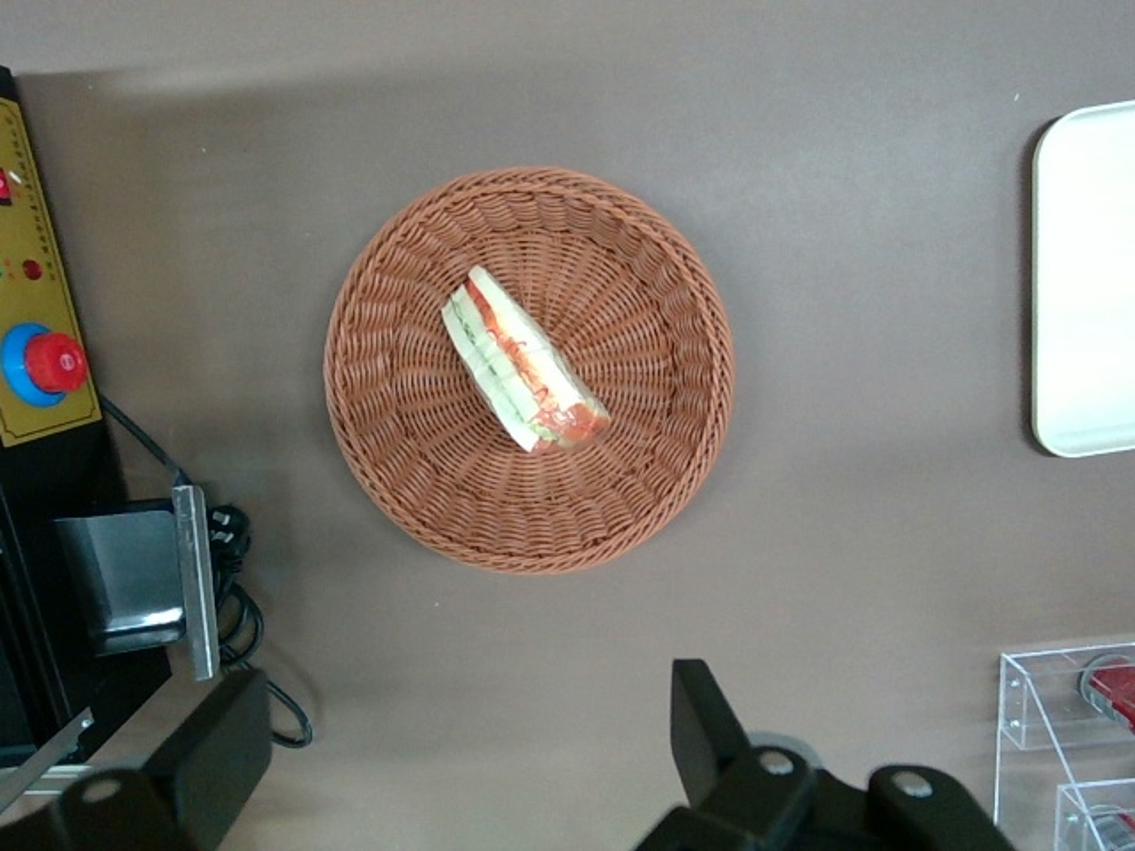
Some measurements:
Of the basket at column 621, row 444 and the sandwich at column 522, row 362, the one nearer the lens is the sandwich.
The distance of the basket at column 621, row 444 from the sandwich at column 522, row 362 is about 14 cm.
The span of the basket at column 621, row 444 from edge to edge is 29 cm.
